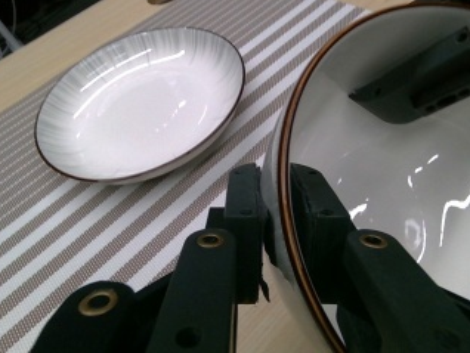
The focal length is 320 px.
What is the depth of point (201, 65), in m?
0.308
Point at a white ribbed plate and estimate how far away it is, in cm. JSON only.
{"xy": [138, 110], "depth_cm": 29.3}
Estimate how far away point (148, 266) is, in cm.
21.2
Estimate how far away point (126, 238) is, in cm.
22.7
